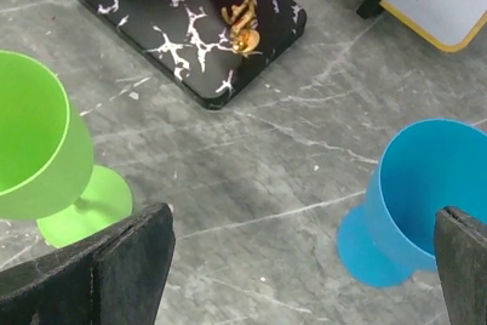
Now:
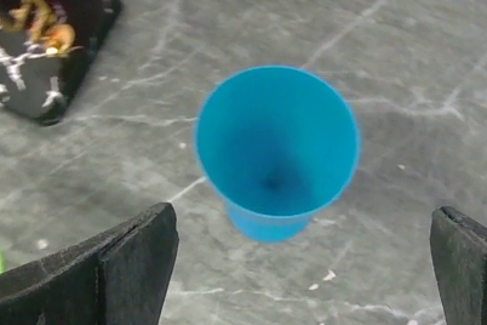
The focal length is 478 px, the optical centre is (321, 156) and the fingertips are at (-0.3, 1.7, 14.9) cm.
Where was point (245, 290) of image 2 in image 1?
[329, 320]
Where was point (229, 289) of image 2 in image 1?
[316, 313]
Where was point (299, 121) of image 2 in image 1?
[454, 181]
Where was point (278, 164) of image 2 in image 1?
[408, 213]
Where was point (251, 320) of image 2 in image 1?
out of view
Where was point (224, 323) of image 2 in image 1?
out of view
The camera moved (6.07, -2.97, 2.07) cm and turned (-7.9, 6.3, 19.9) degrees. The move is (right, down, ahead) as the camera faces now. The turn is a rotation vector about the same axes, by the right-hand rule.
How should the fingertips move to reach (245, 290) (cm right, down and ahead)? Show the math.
Match in image 1: (329, 320)
Lens distortion: small
With the camera's turn undone = (329, 320) rotated by (7.9, -6.3, -19.9) degrees = (320, 247)
Disparity in x = 320 - 245 = 75 px
Pixels from centre = 320 - 321 = -1 px
Depth = (focal length · move right - pixels from centre · move ahead) / disparity = (478 · 6.07 - (-1) · 2.07) / 75 = (2901.46 - (-2.07)) / 75 = 2903.53 / 75 = 38.7 cm
Right of the camera = (x - centre x) · depth / focal length = (245 - 321) · 38.7 / 478 = -6.2 cm
Down from the camera = (y - centre y) · depth / focal length = (290 - 156) · 38.7 / 478 = 10.8 cm
From the fingertips = (right, down, depth) - fingertips = (-6.2, 10.8, 38.7) - (-0.3, 1.7, 14.9) = (-5.9, 9.1, 23.8) cm
Would the fingertips close on that exact spot? no
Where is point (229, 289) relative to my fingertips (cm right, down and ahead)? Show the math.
Match in image 1: (316, 313)
Lens distortion: small
With the camera's turn undone = (316, 313) rotated by (7.9, -6.3, -19.9) degrees = (306, 246)
Disparity in x = 306 - 229 = 77 px
Pixels from centre = 306 - 321 = -15 px
Depth = (focal length · move right - pixels from centre · move ahead) / disparity = (478 · 6.07 - (-15) · 2.07) / 77 = (2901.46 - (-31.05)) / 77 = 2932.51 / 77 = 38.1 cm
Right of the camera = (x - centre x) · depth / focal length = (229 - 321) · 38.1 / 478 = -7.3 cm
Down from the camera = (y - centre y) · depth / focal length = (289 - 156) · 38.1 / 478 = 10.6 cm
From the fingertips = (right, down, depth) - fingertips = (-7.3, 10.6, 38.1) - (-0.3, 1.7, 14.9) = (-7.0, 8.9, 23.2) cm
Would the fingertips close on that exact spot? no
